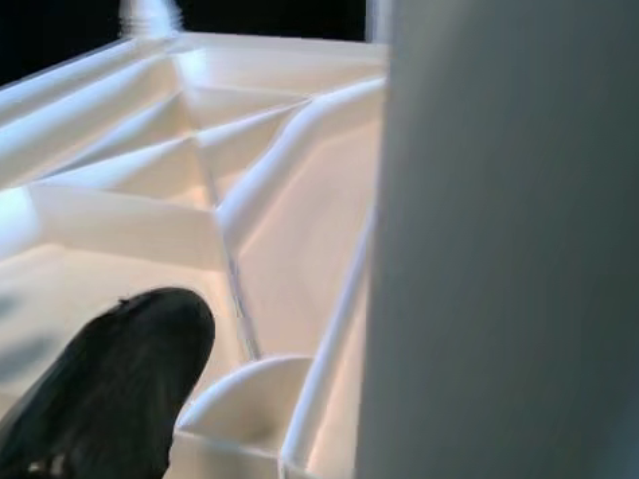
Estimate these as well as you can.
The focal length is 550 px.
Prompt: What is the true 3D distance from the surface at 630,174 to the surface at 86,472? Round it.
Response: Around 10 centimetres.

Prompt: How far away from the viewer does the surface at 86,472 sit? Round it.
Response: Looks like 6 centimetres.

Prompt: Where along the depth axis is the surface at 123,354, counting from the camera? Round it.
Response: Its depth is about 7 centimetres.

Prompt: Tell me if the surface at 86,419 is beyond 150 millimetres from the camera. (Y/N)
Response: N

